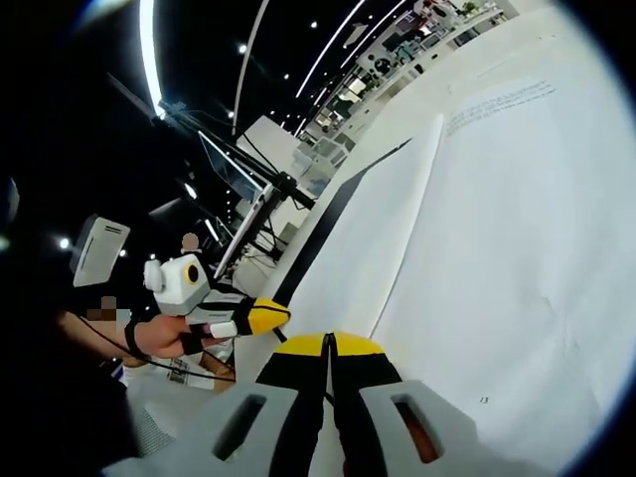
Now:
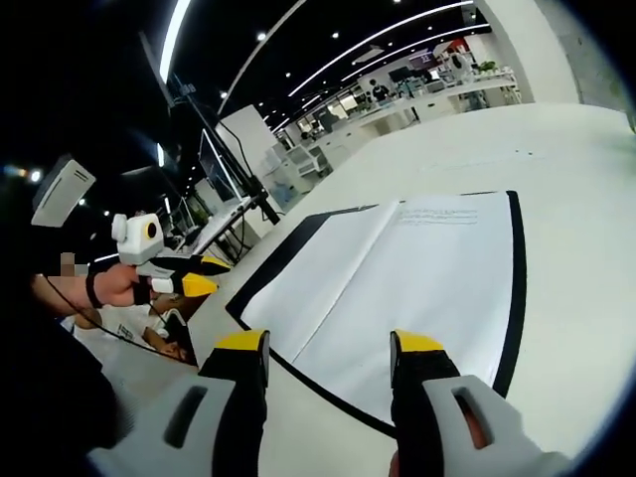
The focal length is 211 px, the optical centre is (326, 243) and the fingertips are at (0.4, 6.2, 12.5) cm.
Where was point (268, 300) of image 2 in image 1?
[309, 289]
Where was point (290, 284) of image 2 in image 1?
[334, 261]
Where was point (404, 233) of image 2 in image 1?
[469, 132]
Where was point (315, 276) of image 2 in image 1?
[366, 239]
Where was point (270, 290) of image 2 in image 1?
[311, 277]
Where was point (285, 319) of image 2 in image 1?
[334, 305]
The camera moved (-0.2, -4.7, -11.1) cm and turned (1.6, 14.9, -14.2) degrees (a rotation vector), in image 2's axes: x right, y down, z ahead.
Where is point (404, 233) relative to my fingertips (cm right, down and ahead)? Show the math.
Same point in image 1: (469, 132)
Lens distortion: too large to triangulate
Depth ≈ 27.2 cm
Right of the camera ≈ 10.7 cm
Down from the camera ≈ -1.4 cm
Offset = (right, down, depth) − fingertips = (10.7, -1.4, 27.2) − (0.4, 6.2, 12.5) = (10.3, -7.6, 14.7) cm
Between the fingers? no
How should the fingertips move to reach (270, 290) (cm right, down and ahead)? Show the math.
Same point in image 1: (311, 277)
Lens distortion: small
With the camera's turn undone = (311, 277) rotated by (-1.6, -14.9, 14.2) degrees = (244, 273)
Disparity in x = 244 − 270 = -26 px
Pixels from centre = 244 − 326 = -82 px
Depth = (focal length × move right − pixels from centre × move ahead) ÷ disparity = (211 × (-0.2) − (-82) × (-11.1)) ÷ (-26) = (-42.2 − 910.2) ÷ (-26) = -952.4 ÷ (-26) = 36.6 cm
Right of the camera ≈ -10.0 cm
Down from the camera ≈ 8.6 cm
Offset = (right, down, depth) − fingertips = (-10.0, 8.6, 36.6) − (0.4, 6.2, 12.5) = (-10.4, 2.4, 24.1) cm
Between the fingers? no
